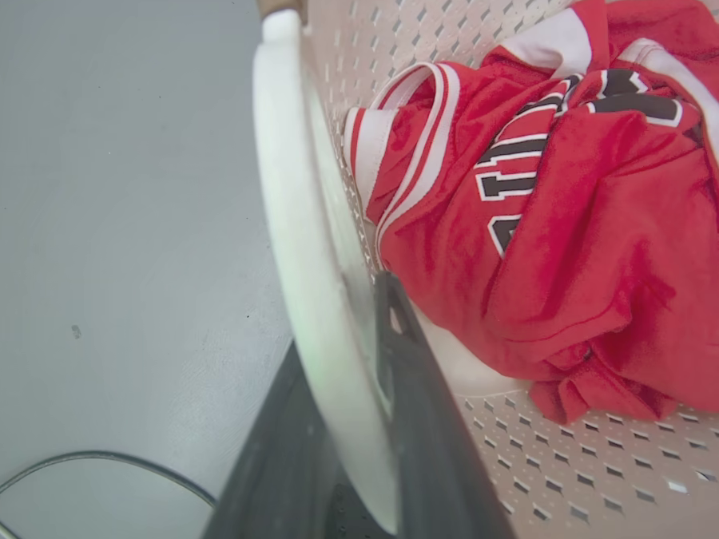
From where this photo was taken, how far away is the surface at (15, 324)? A rough figure will do. Say it as you would aloud.
=> Thirty-seven centimetres.
The surface at (240, 368) closer than 21 centimetres to the lens?
=> No.
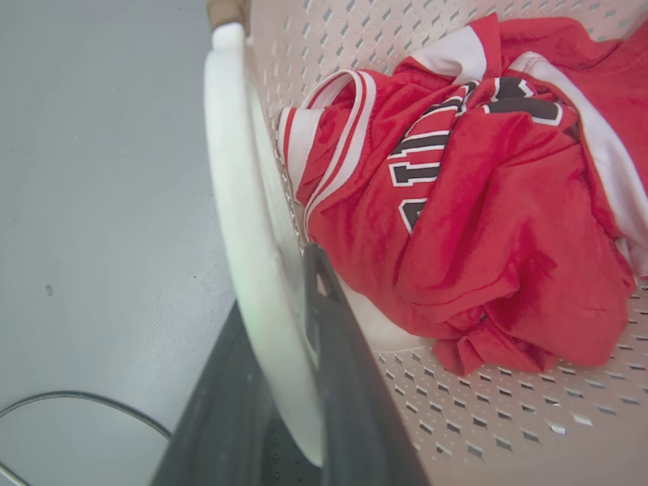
From where this photo was taken, how far away is the surface at (45, 358)? A rough figure will do. Say it as you would aloud.
=> Thirty-four centimetres.
The surface at (57, 160) closer than 20 centimetres to the lens?
=> No.
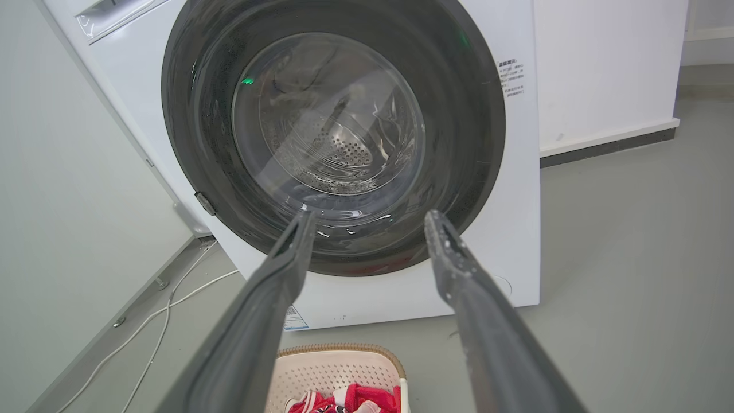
From where this photo was taken, how far away is the surface at (170, 260)? A rough figure will do. Say it as you would aloud.
=> One hundred twenty-five centimetres.
The surface at (424, 331) closer than 30 centimetres to the lens?
=> No.
